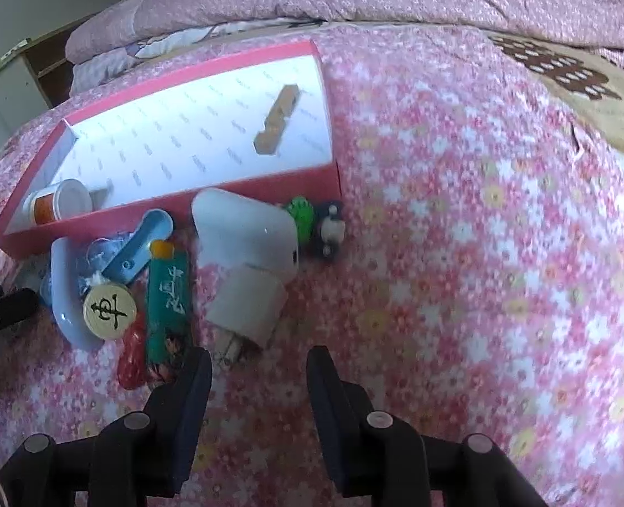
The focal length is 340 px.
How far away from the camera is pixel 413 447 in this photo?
6.7cm

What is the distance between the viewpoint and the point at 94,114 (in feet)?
0.945

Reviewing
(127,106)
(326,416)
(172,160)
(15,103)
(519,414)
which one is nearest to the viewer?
(326,416)

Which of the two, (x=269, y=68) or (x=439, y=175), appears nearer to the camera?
(x=439, y=175)

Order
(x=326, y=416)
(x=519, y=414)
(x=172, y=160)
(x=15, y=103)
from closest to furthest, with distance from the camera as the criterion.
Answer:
(x=326, y=416)
(x=519, y=414)
(x=172, y=160)
(x=15, y=103)

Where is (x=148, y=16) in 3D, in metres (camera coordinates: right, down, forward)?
(-0.371, -0.595, 0.619)

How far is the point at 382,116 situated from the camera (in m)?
0.223

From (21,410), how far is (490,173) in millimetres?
314

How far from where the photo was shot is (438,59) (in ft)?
1.034

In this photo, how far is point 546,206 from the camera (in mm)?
150

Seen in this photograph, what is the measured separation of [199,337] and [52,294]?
0.092 metres

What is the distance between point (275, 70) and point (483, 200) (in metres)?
0.212

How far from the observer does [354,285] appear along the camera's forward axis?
0.160 meters

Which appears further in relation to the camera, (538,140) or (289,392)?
(538,140)

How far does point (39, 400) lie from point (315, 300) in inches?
7.04

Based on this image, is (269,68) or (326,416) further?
(269,68)

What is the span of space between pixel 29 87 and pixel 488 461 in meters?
1.726

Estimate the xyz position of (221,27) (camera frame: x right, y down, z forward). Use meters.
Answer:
(-0.187, -0.531, 0.650)

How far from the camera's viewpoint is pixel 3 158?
38.5 centimetres

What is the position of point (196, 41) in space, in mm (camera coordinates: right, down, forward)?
(-254, -517, 671)

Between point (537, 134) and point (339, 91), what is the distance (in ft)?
0.512

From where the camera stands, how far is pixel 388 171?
194 mm

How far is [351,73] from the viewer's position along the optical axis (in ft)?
0.872
